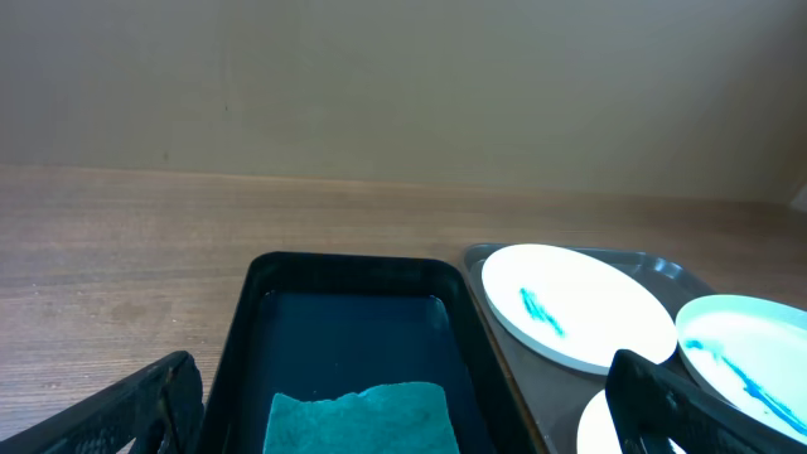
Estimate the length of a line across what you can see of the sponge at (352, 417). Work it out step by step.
Physical size ≈ 10.8 cm
Opposite edges: (269, 417), (448, 417)
Size in pixels = 448 − 269 = 179 px
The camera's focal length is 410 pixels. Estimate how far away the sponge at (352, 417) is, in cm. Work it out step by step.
Distance = focal length × physical size ÷ size in pixels = 410 × 10.8 ÷ 179 = 24.7 cm
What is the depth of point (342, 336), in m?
0.340
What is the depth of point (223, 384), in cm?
25.0
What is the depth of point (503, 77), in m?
0.593
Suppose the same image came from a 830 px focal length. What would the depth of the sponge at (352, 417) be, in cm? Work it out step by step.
Distance = focal length × physical size ÷ size in pixels = 830 × 10.8 ÷ 179 = 50.1 cm
